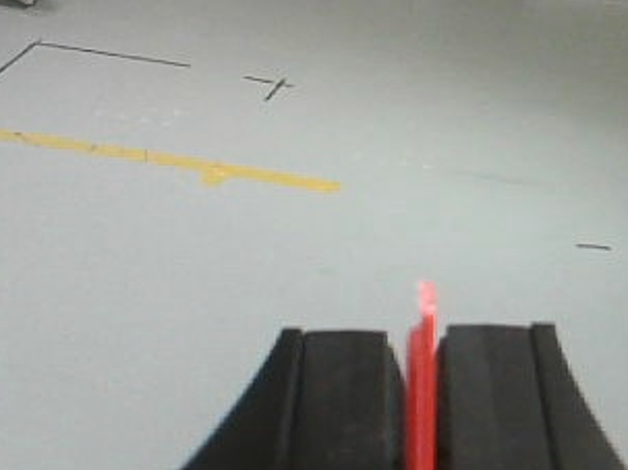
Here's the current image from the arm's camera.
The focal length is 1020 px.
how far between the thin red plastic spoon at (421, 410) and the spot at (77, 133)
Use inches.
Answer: My estimate is 87.1 in.
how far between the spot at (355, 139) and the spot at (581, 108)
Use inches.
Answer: My estimate is 23.8 in.
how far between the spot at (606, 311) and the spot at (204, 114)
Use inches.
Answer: My estimate is 40.6 in.
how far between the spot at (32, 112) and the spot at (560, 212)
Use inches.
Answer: My estimate is 46.0 in.
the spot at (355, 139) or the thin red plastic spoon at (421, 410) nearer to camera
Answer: That's the thin red plastic spoon at (421, 410).
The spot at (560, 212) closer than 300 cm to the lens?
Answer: yes
